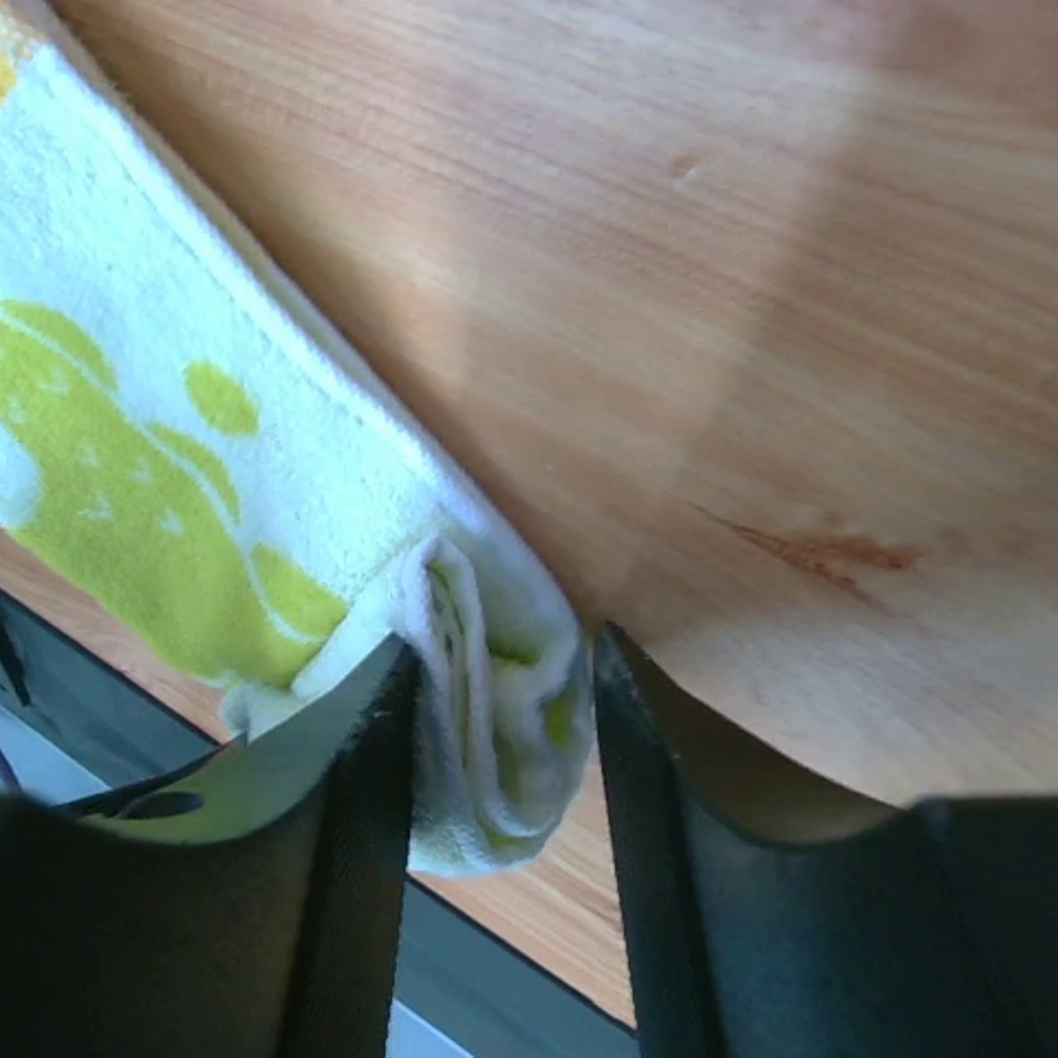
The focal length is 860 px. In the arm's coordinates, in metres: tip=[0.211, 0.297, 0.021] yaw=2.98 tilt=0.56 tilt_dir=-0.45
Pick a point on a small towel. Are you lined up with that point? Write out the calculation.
Small towel: at (54, 314)
Going straight down, the gripper lands at: (511, 641)
Error right in the picture ~ -0.087 m
Error up in the picture ~ 0.045 m
Picture right, in the arm's axes = (cos(yaw), sin(yaw)) = (cos(2.98), sin(2.98)) = (-0.987, 0.161)
Picture up, in the arm's axes = (-sin(yaw), cos(yaw)) = (-0.161, -0.987)
Move = error right * picture right + error up * picture up = -0.087 * (-0.987, 0.161) + 0.045 * (-0.161, -0.987) = (0.079, -0.058) m
Target = tip + move = (0.211, 0.297) + (0.079, -0.058) = (0.290, 0.239) m
Distance to move = sqrt(0.079**2 + (-0.058)**2) = 0.098 m
Lined up (within 0.02 m)? 0.098 >= 0.02, so no
